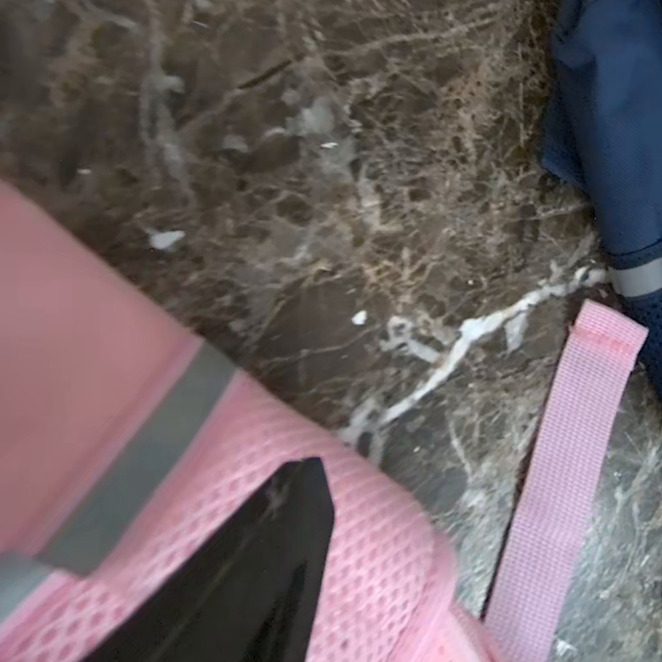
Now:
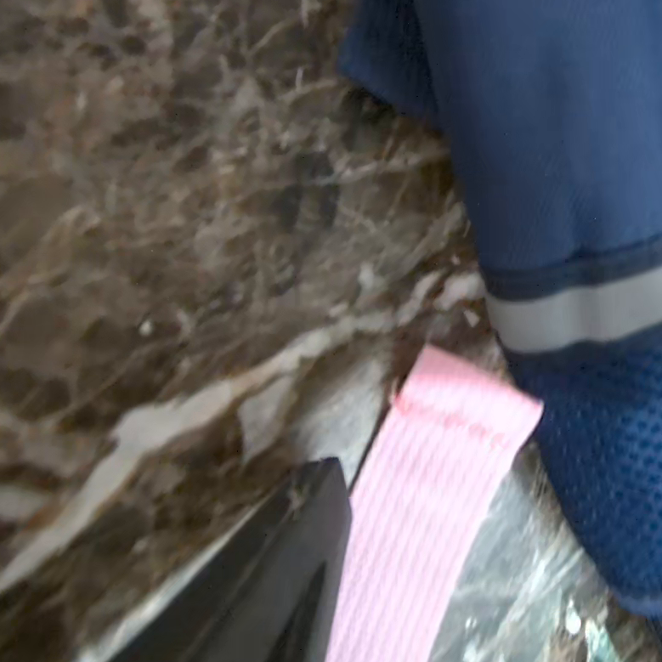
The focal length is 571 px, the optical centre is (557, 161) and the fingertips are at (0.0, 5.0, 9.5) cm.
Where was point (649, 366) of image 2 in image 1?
out of view
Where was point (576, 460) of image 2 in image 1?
out of view
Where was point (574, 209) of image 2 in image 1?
[656, 219]
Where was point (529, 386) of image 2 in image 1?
[639, 317]
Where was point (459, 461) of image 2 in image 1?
[606, 361]
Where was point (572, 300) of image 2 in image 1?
[658, 264]
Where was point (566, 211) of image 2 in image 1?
[652, 220]
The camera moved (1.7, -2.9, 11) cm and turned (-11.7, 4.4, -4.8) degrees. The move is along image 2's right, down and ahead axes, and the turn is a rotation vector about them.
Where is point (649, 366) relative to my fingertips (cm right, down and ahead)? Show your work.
In image 1: out of view, so can't triangulate
Depth ≈ 10.6 cm
Right of the camera ≈ 1.7 cm
Down from the camera ≈ 3.6 cm
Offset = (right, down, depth) − fingertips = (1.7, 3.6, 10.6) − (0.0, 5.0, 9.5) = (1.7, -1.4, 1.1) cm
If I closed now, would that point be between the fingertips? no
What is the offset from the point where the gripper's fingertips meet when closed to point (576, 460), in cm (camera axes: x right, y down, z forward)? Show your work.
In image 1: out of view, so can't triangulate
Depth ≈ 11.4 cm
Right of the camera ≈ 0.4 cm
Down from the camera ≈ 5.6 cm
Offset = (right, down, depth) − fingertips = (0.4, 5.6, 11.4) − (0.0, 5.0, 9.5) = (0.4, 0.6, 1.9) cm
If I closed now, would that point be between the fingertips? maybe
